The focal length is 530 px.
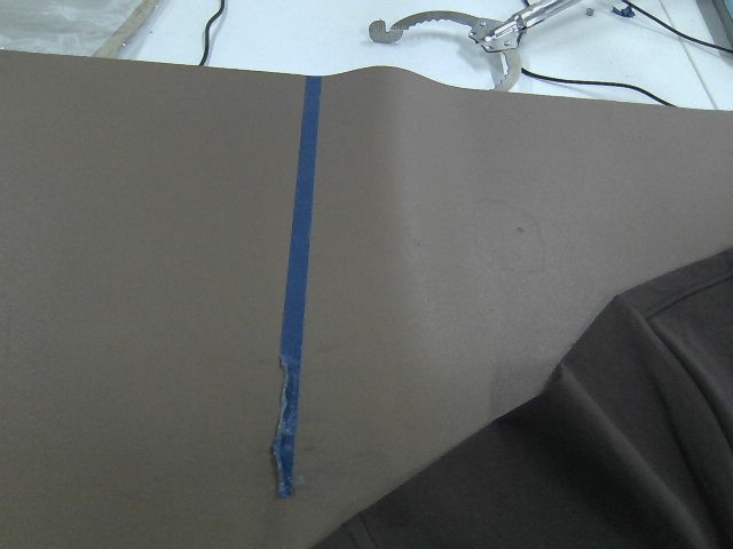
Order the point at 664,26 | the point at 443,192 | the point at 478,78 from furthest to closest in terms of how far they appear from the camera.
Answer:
the point at 664,26 > the point at 478,78 > the point at 443,192

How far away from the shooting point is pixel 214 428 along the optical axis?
0.732ft

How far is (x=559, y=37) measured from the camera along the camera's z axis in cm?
58.3

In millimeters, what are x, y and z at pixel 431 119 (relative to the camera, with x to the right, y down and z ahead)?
(40, -100, 336)

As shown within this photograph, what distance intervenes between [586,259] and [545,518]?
0.458ft

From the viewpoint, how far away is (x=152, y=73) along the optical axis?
33.4cm

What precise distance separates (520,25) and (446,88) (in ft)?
0.851

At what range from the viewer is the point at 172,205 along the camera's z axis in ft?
0.925

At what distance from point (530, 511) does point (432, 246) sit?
0.442 feet

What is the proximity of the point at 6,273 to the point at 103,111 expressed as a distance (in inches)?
4.53

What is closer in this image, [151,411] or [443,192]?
[151,411]

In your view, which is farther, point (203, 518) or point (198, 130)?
point (198, 130)

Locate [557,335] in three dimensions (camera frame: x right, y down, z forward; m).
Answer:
(0.094, 0.029, 0.264)

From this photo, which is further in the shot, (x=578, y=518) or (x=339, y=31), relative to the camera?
(x=339, y=31)

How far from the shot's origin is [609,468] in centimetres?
22.5

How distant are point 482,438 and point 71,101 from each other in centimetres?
29.7

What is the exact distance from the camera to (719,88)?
56.5 centimetres

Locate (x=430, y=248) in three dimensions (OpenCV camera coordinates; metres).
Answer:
(0.034, -0.015, 0.284)

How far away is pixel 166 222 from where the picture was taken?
0.276 meters

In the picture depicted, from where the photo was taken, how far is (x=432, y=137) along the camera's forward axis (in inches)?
12.92

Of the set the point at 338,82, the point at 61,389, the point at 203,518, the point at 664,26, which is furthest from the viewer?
the point at 664,26

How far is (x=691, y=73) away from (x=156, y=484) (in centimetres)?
64.2

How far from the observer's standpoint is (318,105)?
33.3cm
